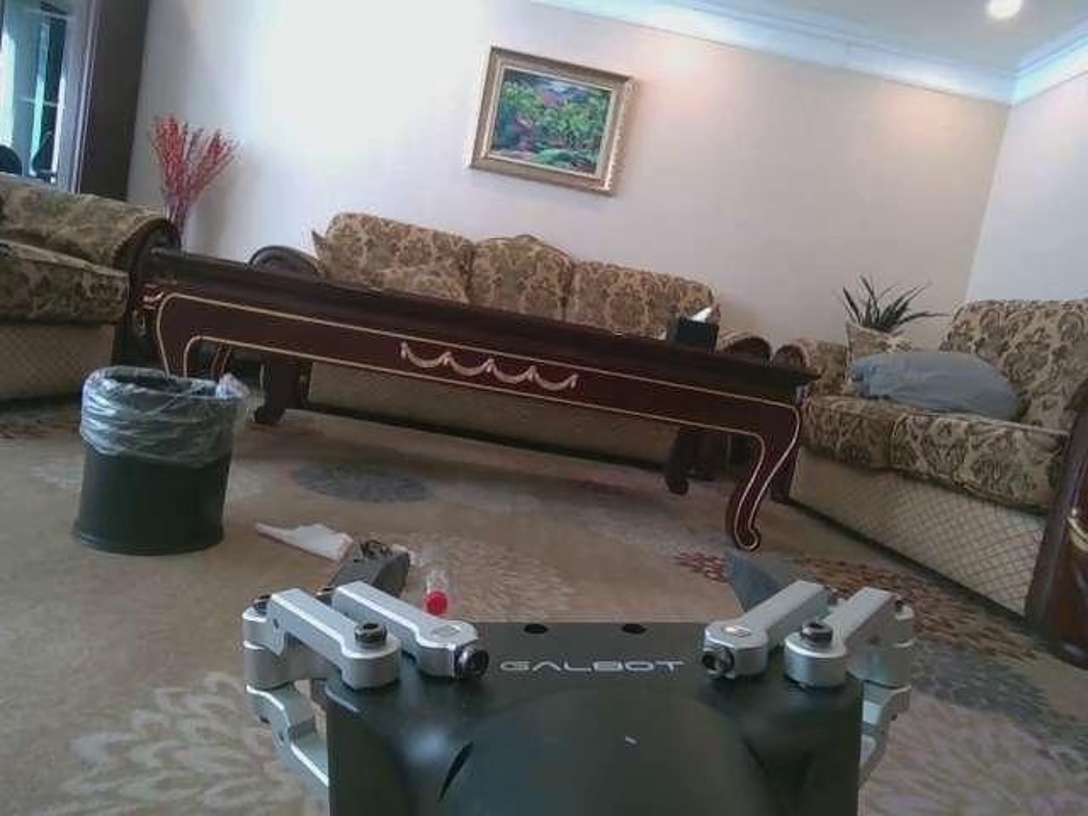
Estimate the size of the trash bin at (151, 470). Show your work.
Real size: about 30.9 cm
Edges: (139, 554), (166, 374)
Size in the image = sqrt((166 - 139)^2 + (554 - 374)^2) = 182 px
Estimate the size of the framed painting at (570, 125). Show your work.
Real size: about 78.9 cm
Edges: (481, 107), (623, 136)
Size in the image = sqrt((623 - 481)^2 + (136 - 107)^2) = 145 px
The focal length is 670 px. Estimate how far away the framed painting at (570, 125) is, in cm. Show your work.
Depth = focal length * real size / size in the image = 670 * 78.9 / 145 = 364.6 cm
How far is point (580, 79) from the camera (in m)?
3.615
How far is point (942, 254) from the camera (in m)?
3.828
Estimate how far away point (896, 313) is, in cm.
351.9
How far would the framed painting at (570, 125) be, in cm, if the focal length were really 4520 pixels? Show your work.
Depth = focal length * real size / size in the image = 4520 * 78.9 / 145 = 2459.5 cm
